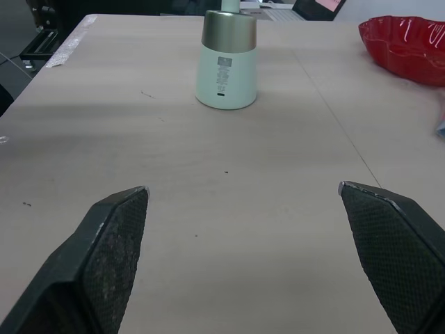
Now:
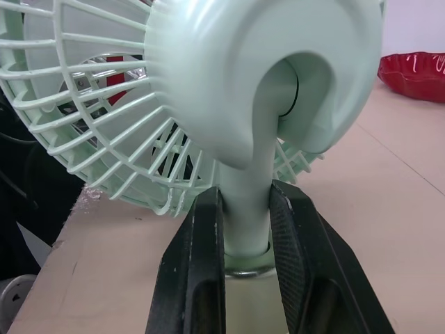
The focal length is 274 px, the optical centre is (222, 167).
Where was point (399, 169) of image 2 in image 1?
[354, 166]
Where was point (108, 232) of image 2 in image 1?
out of view
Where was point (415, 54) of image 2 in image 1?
[410, 19]
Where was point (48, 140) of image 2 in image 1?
out of view
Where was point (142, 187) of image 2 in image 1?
out of view
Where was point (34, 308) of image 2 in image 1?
out of view
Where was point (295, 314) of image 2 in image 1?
on the gripper
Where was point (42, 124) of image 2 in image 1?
out of view
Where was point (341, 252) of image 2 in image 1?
on the gripper
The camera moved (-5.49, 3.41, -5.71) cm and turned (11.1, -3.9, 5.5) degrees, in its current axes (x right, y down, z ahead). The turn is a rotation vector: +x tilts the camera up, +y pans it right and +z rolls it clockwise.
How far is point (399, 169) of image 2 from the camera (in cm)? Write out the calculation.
In image 1: (354, 166)
Lens distortion: small
Without the rotation = (354, 166) rotated by (-11.1, 3.9, -5.5) degrees = (382, 206)
Disparity in y = 206 - 169 = 37 px
Pixels from centre = 206 - 167 = 39 px
Depth = (focal length * move down - pixels from centre * move ahead) / disparity = (274 * 3.41 - 39 * (-5.71)) / 37 = (934.34 - (-222.69)) / 37 = 1157.03 / 37 = 31.3 cm
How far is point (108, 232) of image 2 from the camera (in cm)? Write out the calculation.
In image 1: out of view, so can't triangulate
Depth by eye: about 25.7 cm
